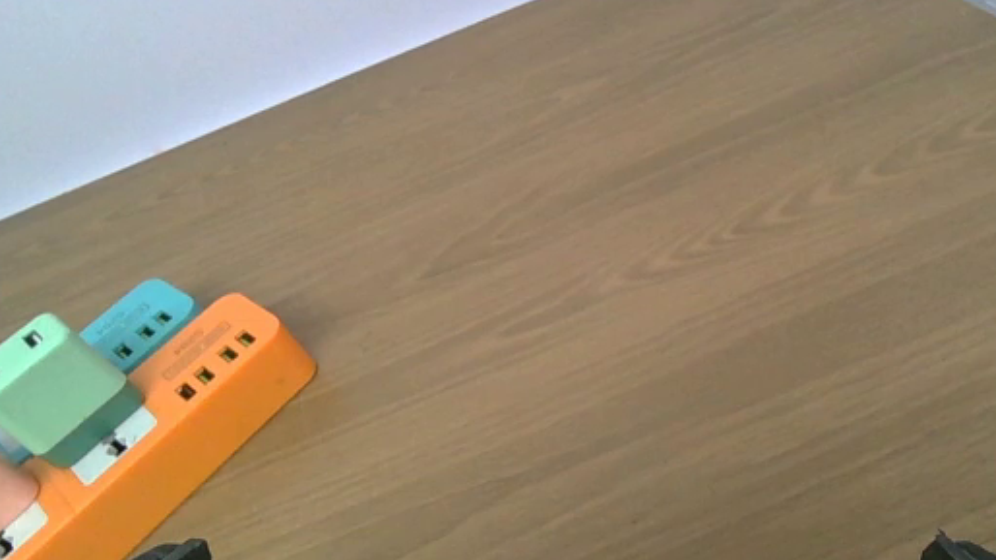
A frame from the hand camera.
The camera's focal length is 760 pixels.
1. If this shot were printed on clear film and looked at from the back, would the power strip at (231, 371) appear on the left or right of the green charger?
left
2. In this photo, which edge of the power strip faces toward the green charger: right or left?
left
